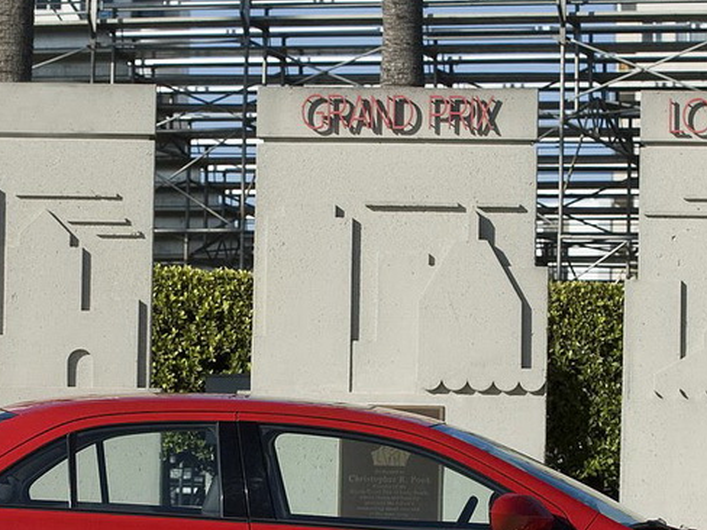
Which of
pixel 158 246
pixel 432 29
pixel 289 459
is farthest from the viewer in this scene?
pixel 158 246

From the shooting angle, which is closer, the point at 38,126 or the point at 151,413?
the point at 151,413

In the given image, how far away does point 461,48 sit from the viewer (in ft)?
82.8

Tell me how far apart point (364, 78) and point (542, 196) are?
10.0 ft

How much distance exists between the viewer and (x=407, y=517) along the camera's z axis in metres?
7.32

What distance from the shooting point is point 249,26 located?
2553cm

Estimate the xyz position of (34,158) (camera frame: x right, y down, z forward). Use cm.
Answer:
(-237, -79, 1469)

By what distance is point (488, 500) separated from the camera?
7.33 m

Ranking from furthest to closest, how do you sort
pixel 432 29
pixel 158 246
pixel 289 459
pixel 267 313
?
pixel 158 246 > pixel 432 29 > pixel 267 313 > pixel 289 459

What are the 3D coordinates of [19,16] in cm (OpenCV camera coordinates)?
(-300, -223, 1783)

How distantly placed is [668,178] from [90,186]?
14.0ft

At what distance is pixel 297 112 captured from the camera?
572 inches

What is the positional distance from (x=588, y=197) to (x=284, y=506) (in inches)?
765

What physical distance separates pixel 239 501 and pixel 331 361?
714 centimetres

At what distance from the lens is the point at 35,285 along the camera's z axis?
1463cm

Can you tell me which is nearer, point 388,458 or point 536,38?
point 388,458

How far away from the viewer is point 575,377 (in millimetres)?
17097

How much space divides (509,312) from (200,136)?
36.9 ft

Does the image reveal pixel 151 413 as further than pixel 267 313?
No

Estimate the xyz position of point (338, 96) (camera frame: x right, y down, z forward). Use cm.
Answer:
(-11, -123, 1451)

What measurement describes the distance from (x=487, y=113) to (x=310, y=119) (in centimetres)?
129

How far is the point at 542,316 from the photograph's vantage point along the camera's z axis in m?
14.4

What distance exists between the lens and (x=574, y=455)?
1709 cm
